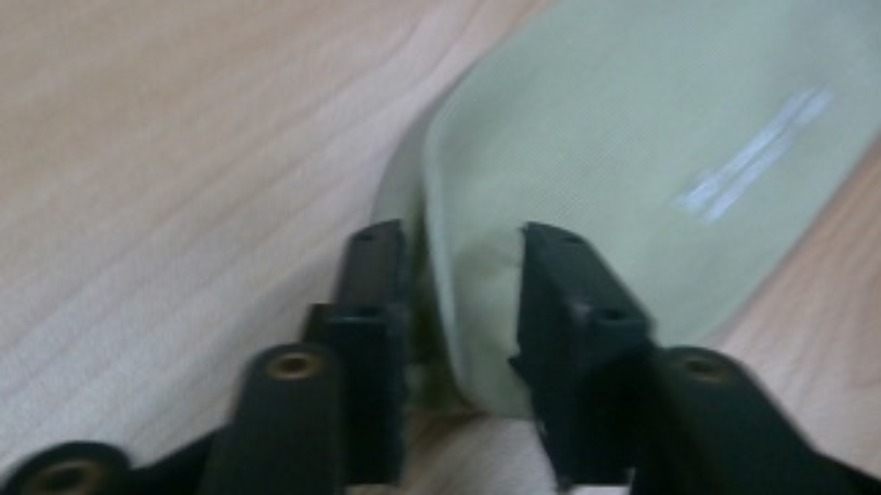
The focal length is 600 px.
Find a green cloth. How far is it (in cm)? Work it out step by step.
Pixel: (663, 124)
Endpoints: (542, 14), (781, 259)
Size in the image = √((781 − 542)² + (259 − 14)²) = 342 px
Physical size ≈ 7.8 cm
Depth = focal length × physical size / size in the image = 600 × 7.8 / 342 = 13.7 cm
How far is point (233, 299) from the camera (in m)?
0.12
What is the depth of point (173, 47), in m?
0.14
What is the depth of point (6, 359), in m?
0.11
